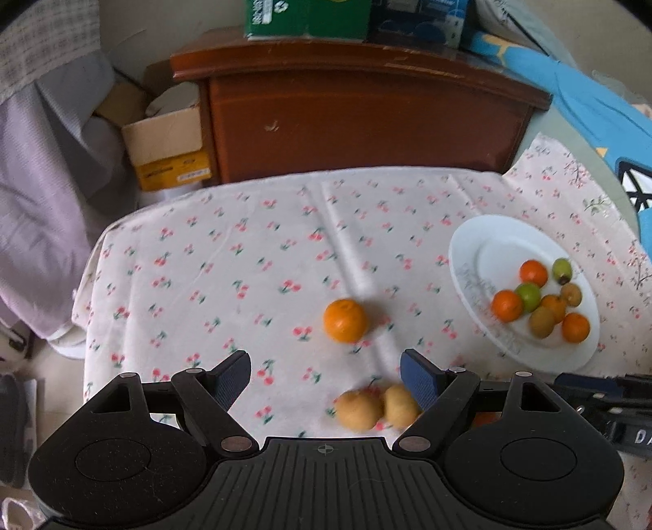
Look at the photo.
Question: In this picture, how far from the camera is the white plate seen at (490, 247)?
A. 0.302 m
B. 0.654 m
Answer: A

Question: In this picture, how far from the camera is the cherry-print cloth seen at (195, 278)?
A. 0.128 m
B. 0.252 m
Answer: B

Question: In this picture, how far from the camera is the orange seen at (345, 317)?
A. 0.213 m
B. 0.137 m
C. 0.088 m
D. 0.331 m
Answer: A

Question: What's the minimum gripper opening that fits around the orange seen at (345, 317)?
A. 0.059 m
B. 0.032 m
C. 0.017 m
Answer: B

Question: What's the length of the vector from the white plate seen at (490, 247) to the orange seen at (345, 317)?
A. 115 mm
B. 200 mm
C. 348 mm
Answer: B

